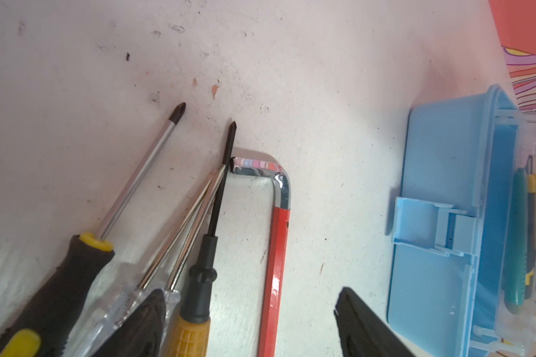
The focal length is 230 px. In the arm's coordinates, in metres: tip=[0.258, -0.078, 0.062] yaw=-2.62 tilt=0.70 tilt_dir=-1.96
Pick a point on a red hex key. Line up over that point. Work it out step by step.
Red hex key: at (274, 273)
Where the gripper would land: (204, 264)
Gap right in the image ≈ 0.055 m
Gap up in the image ≈ -0.021 m
Image right, in the arm's axes = (cos(yaw), sin(yaw)) = (cos(-2.62), sin(-2.62)) = (-0.867, -0.498)
Image up, in the arm's axes = (-sin(yaw), cos(yaw)) = (0.498, -0.867)
Move = gap right × image right + gap up × image up = 0.055 × (-0.867, -0.498) + (-0.021) × (0.498, -0.867) = (-0.058, -0.009) m
Target = tip + move = (0.258, -0.078) + (-0.058, -0.009) = (0.200, -0.087) m
Distance to move = √((-0.058)² + (-0.009)²) = 0.059 m
Already lined up (within 0.02 m)? 0.059 ≥ 0.02, so no
